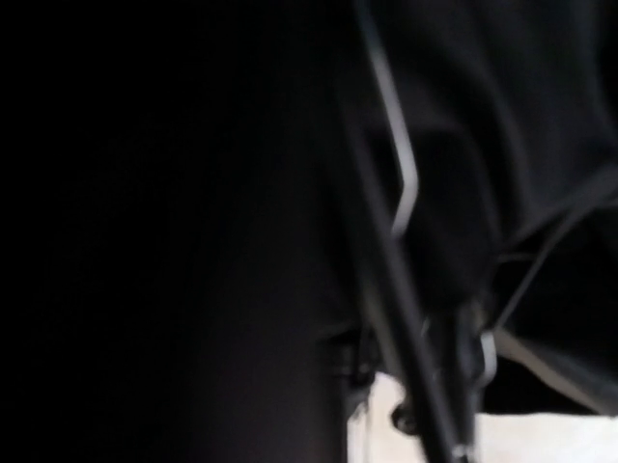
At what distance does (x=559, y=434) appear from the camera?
0.887ft

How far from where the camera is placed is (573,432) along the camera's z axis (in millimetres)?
271

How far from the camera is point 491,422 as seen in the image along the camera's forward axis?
0.270m

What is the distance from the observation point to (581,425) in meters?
0.274

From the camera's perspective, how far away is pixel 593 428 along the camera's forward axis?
27.3cm
